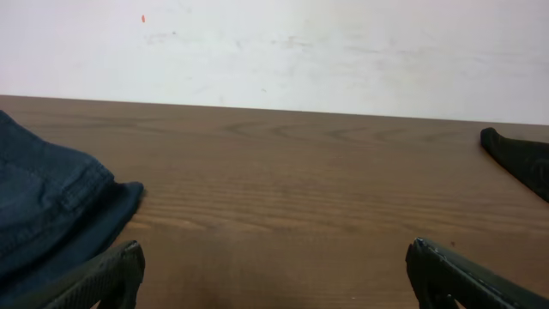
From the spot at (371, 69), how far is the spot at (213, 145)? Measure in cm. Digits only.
36.4
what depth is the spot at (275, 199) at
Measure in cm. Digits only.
36.8
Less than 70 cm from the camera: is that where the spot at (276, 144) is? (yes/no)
yes
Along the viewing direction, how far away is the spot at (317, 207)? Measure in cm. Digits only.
36.2
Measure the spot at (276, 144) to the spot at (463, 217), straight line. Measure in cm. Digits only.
29.6
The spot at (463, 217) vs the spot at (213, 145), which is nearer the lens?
spot at (463, 217)
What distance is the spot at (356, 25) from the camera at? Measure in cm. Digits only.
53.4
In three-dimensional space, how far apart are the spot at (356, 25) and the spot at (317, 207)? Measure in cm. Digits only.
37.5
